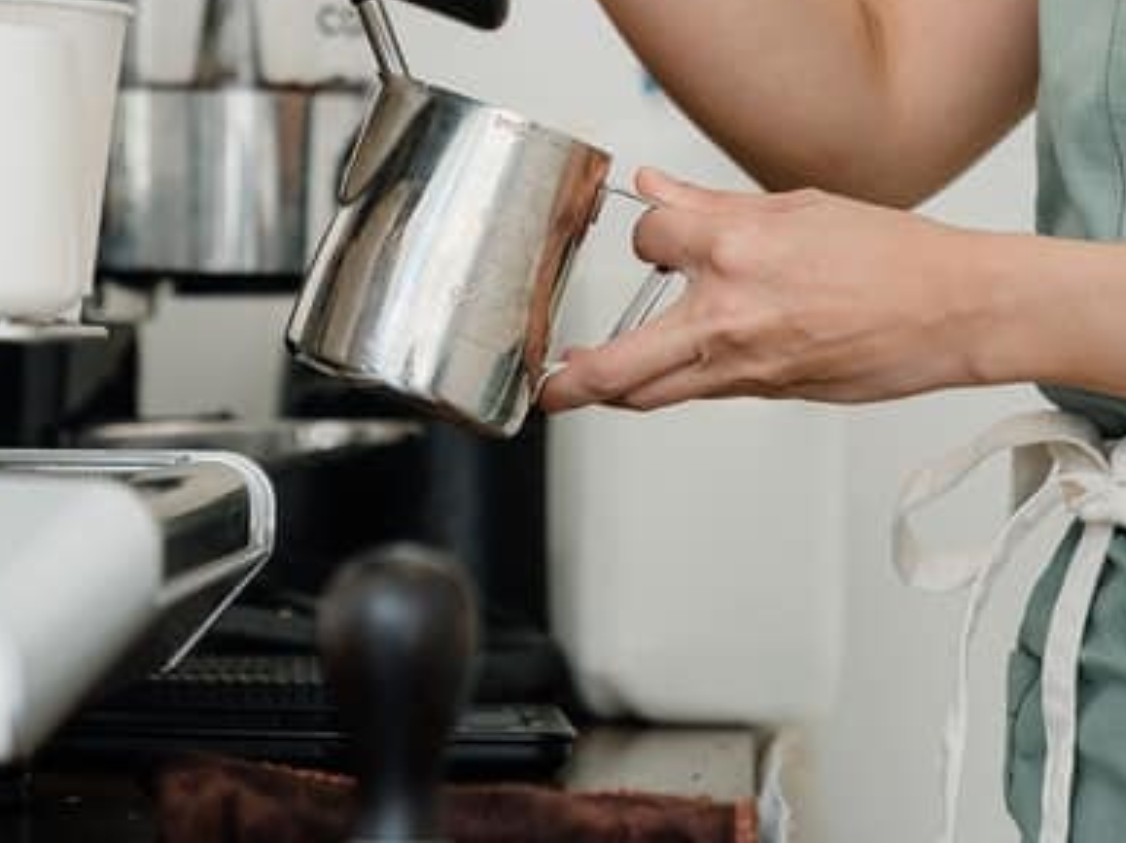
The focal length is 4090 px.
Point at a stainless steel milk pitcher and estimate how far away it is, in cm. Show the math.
Pixel: (450, 252)
Edge pixels: (433, 409), (474, 100)
Span in the image = sqrt((474 - 433)^2 + (409 - 100)^2) = 312 px
True span: about 10.6 cm
Distance = focal length * true span / span in the image = 4090 * 10.6 / 312 = 139.0 cm
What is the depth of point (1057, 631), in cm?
157.0
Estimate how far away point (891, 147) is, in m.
1.82
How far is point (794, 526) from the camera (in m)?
2.08
